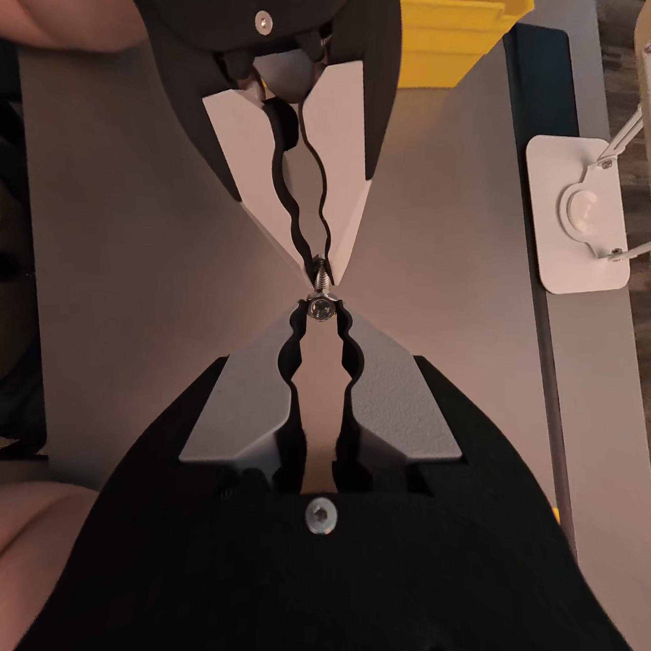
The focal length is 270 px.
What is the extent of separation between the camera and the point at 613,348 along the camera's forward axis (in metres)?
0.41

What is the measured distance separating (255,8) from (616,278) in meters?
0.56

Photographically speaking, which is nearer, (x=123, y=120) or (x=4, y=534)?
(x=4, y=534)

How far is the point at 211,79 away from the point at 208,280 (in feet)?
0.69

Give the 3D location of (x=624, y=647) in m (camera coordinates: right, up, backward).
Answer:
(0.043, -0.046, -0.039)

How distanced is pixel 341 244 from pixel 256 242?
190mm

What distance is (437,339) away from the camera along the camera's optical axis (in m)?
0.35

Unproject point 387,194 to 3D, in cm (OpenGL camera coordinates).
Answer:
(7.8, 16.4, -34.2)

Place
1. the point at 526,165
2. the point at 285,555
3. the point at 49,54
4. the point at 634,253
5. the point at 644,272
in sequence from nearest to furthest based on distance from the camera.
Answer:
1. the point at 285,555
2. the point at 49,54
3. the point at 634,253
4. the point at 526,165
5. the point at 644,272

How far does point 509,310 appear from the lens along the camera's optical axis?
37.3 centimetres

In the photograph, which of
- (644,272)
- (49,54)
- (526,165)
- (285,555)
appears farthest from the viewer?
(644,272)

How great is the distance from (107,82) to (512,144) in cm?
49.8

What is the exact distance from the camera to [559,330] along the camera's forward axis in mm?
389

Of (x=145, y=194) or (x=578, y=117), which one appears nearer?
(x=145, y=194)

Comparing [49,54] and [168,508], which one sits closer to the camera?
[168,508]

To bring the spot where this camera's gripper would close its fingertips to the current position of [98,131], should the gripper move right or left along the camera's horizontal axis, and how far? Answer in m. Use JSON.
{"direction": "left", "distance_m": 0.230}

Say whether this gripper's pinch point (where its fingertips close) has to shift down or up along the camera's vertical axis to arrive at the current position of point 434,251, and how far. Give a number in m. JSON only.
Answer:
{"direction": "up", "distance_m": 0.081}

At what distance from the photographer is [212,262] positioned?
0.30 metres

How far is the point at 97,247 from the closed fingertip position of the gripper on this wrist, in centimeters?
26.6

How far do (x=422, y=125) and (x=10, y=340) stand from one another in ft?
1.87

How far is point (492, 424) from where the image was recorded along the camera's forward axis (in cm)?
7.1

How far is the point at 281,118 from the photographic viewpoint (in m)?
0.13

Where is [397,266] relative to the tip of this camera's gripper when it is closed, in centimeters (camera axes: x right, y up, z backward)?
(9.2, 5.9, -18.9)

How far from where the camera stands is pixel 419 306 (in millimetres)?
345

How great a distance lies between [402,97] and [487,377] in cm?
38.0

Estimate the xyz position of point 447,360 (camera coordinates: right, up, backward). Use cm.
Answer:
(15.7, -4.5, -35.0)

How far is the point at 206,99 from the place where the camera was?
109 mm
